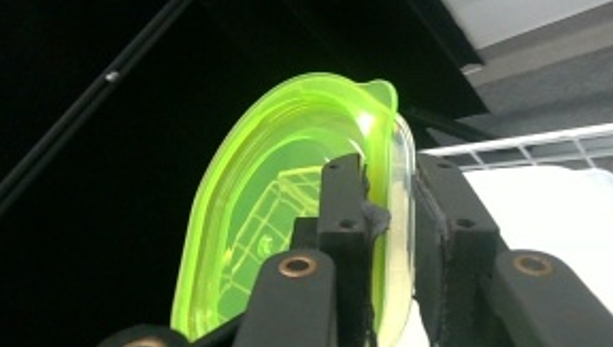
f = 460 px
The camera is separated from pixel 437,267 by 0.08 m.
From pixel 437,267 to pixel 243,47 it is 1.32 m.
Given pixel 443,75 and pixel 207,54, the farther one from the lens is pixel 443,75.
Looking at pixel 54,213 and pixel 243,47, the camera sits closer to pixel 54,213.
